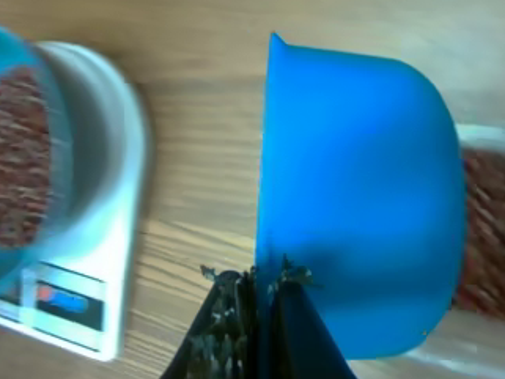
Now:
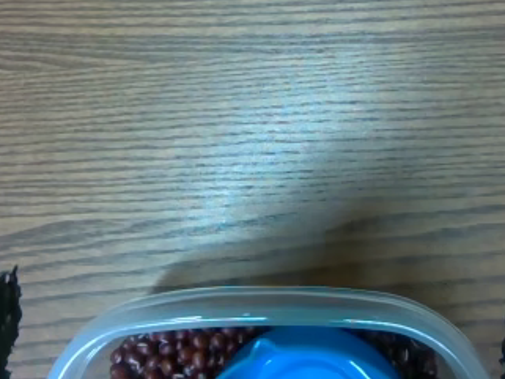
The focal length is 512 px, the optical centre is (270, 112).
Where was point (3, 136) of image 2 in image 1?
[287, 2]
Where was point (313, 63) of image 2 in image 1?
out of view
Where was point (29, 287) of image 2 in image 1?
hidden
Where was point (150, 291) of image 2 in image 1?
hidden
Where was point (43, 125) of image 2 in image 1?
out of view
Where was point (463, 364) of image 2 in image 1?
out of view
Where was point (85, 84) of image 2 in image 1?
out of view
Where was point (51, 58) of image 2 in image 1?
out of view
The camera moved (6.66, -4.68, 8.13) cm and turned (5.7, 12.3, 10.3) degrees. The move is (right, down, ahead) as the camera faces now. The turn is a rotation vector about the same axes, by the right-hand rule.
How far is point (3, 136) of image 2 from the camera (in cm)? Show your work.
In image 1: (287, 2)
Lens distortion: small
Corrected for the turn = (287, 2) rotated by (-5.7, -12.3, -10.3) degrees = (162, 61)
Parallax in x = 162 - 3 = 159 px
Pixels from centre = 162 - 270 = -108 px
Depth = (focal length * move right - pixels from centre * move ahead) / parallax = (512 * 6.66 - (-108) * 8.13) / 159 = (3409.92 - (-878.04)) / 159 = 4287.96 / 159 = 27.0 cm
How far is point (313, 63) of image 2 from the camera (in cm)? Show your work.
In image 1: out of view, so can't triangulate
Depth by eye ~ 25.5 cm
